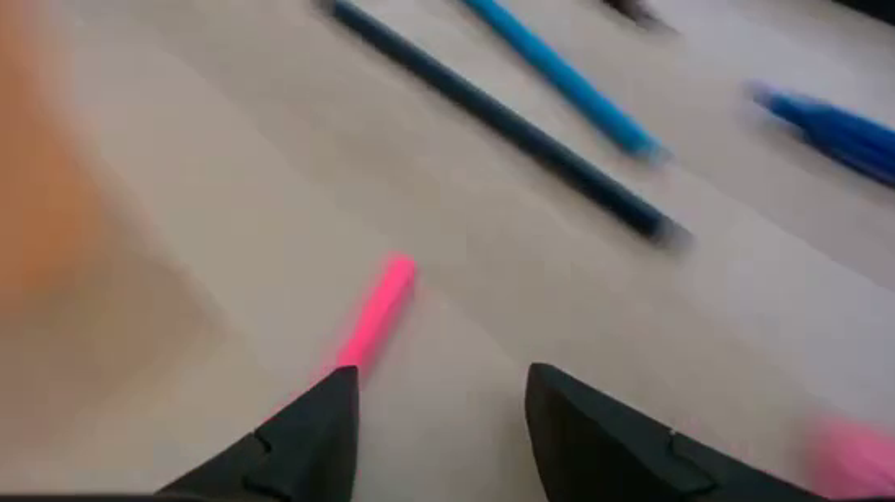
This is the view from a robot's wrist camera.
The depth of the pink pencil at x=375, y=310 is 0.132 meters.
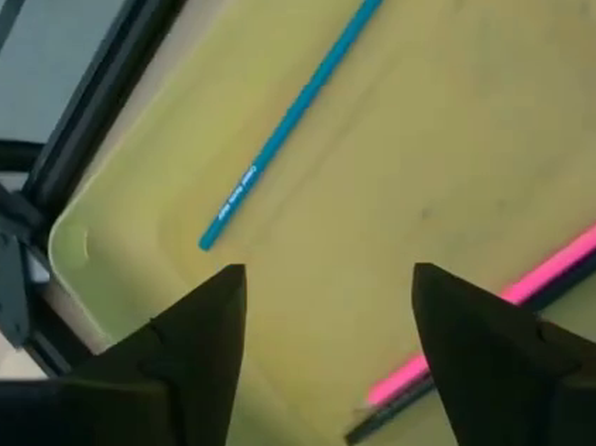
The depth of the pink pencil at x=583, y=251 is 0.197 meters.
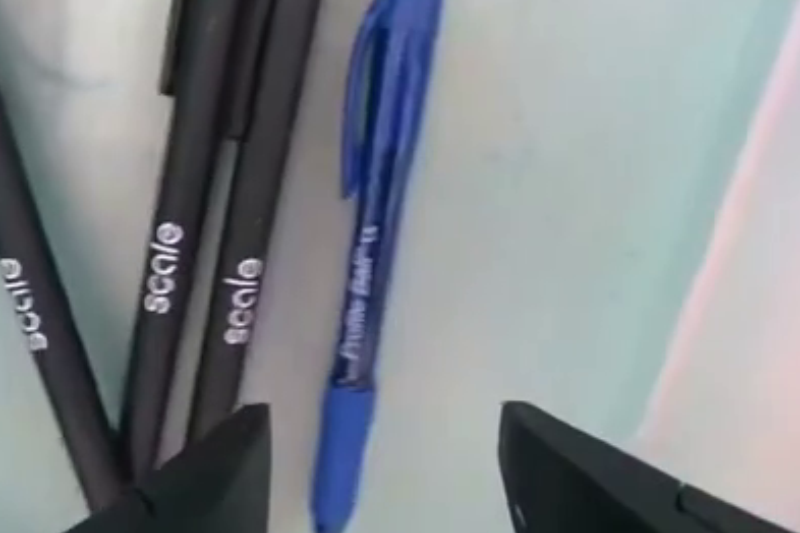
The depth of the blue pen at x=373, y=214 is 0.132 meters.
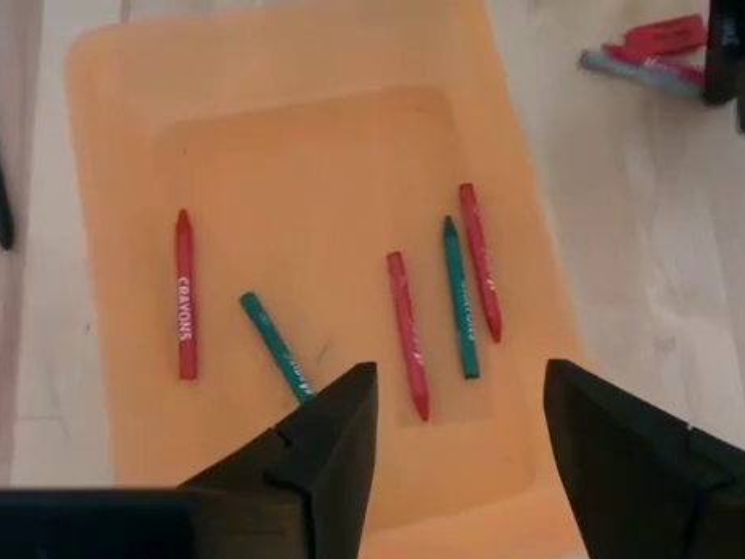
The depth of the orange bin at x=119, y=97 is 0.284 meters.
